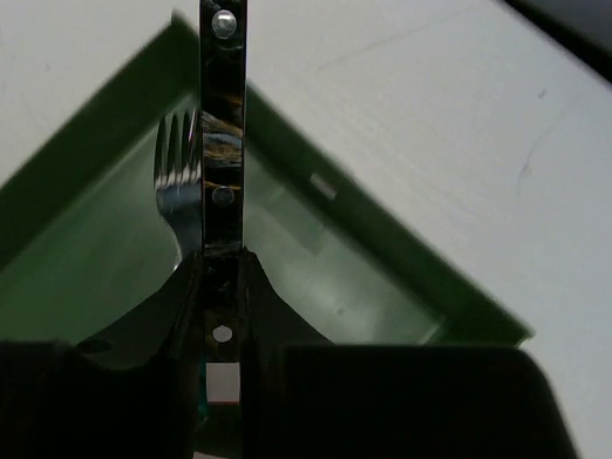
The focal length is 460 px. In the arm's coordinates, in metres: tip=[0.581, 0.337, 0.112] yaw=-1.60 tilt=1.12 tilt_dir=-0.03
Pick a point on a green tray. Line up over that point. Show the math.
Green tray: pixel (69, 245)
Going straight down, the gripper lands at: (223, 262)
Gap right in the image ≈ -0.083 m
Gap up in the image ≈ 0.018 m
Image right, in the arm's axes = (cos(yaw), sin(yaw)) = (cos(-1.60), sin(-1.60)) = (-0.029, -1.000)
Image up, in the arm's axes = (-sin(yaw), cos(yaw)) = (1.000, -0.029)
Move = gap right × image right + gap up × image up = -0.083 × (-0.029, -1.000) + 0.018 × (1.000, -0.029) = (0.020, 0.082) m
Goal = tip + move = (0.581, 0.337) + (0.020, 0.082) = (0.601, 0.419) m
Distance to move = √(0.020² + 0.082²) = 0.084 m
Lined up before the move (within 0.02 m)? 0.084 ≥ 0.02, so no
